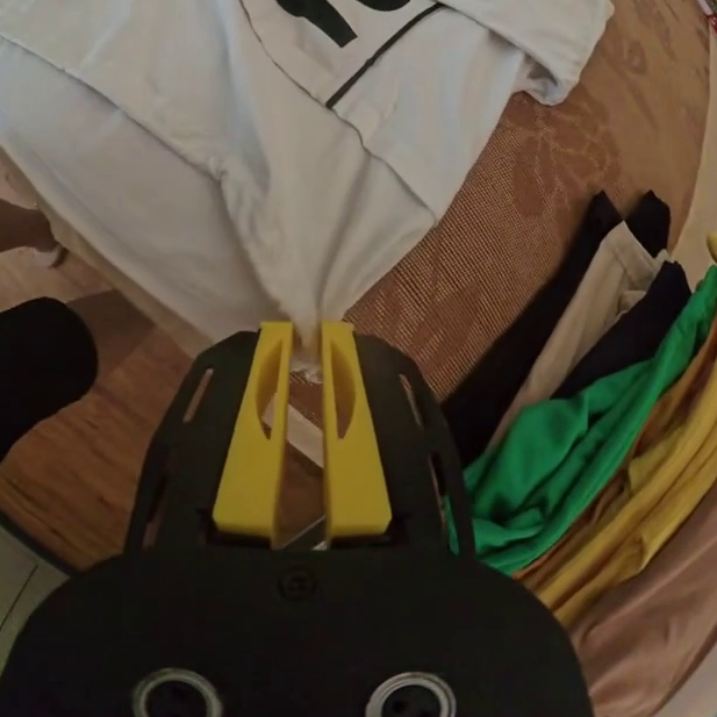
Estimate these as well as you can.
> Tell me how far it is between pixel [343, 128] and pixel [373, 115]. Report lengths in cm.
2.2 cm
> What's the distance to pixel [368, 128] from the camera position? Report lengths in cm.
17.1 cm
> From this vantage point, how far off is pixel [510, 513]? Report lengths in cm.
20.4 cm
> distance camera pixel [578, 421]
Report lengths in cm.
20.2 cm
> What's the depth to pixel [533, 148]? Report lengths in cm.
21.5 cm
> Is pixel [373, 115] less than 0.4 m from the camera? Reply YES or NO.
YES
